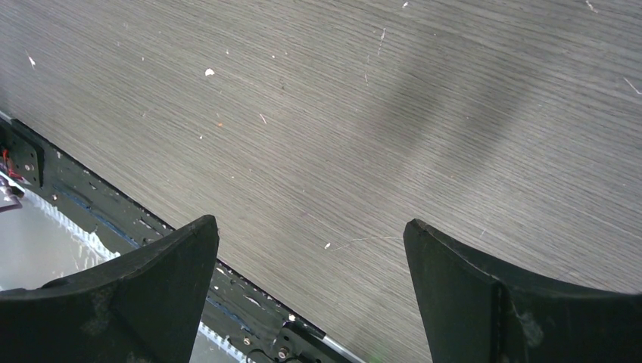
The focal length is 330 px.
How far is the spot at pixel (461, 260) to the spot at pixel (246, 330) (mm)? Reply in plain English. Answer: ~347 mm
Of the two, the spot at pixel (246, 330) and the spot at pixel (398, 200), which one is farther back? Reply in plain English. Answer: The spot at pixel (246, 330) lies farther out.
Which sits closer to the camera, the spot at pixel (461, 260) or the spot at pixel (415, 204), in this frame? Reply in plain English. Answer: The spot at pixel (461, 260), by the look of it.
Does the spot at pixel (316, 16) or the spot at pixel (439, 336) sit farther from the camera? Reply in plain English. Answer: It's the spot at pixel (316, 16).
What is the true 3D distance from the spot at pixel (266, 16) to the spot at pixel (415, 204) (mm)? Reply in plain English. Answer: Best guess: 181 mm.
